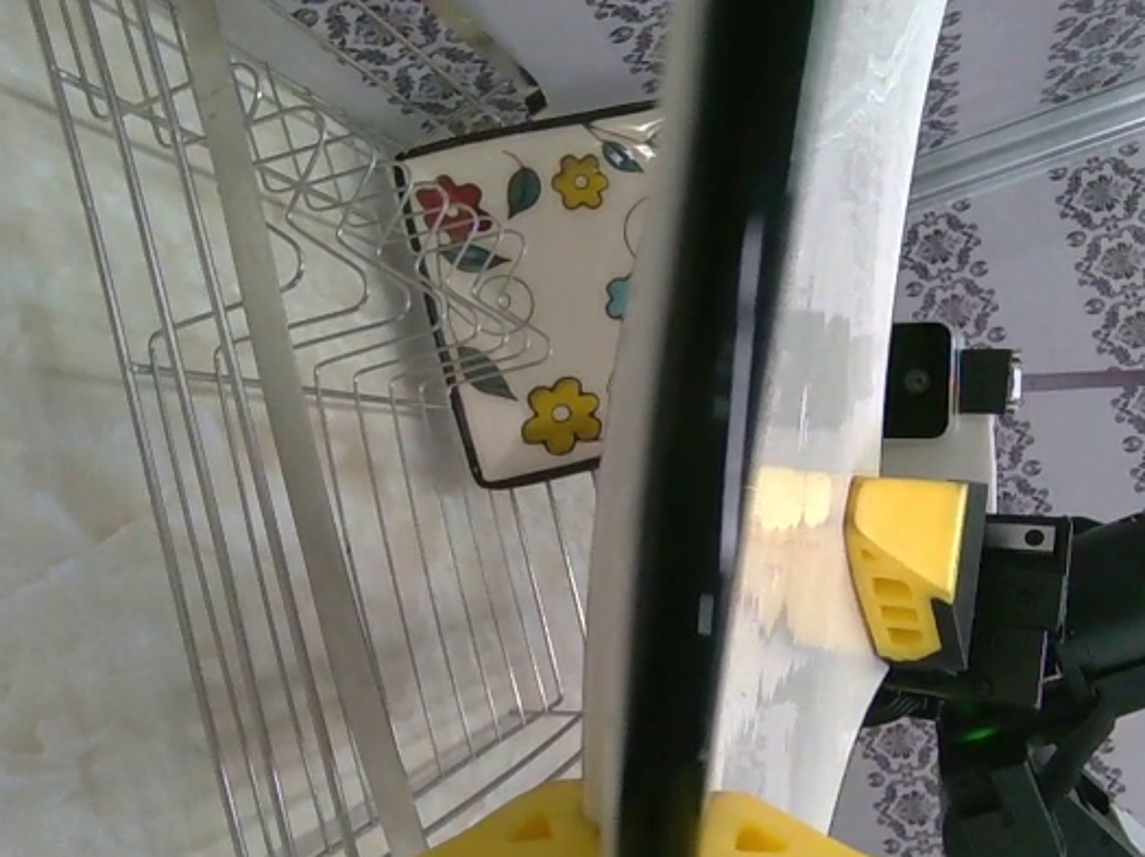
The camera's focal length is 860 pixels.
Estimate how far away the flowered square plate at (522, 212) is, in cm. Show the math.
Real span ≈ 21.2 cm
Edges: (525, 127), (593, 465)
Span in the image = sqrt((593 - 525)^2 + (465 - 127)^2) = 345 px
Depth = focal length * real span / span in the image = 860 * 21.2 / 345 = 52.8 cm
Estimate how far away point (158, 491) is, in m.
0.33
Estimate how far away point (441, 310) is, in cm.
51.1
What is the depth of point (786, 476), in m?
0.18
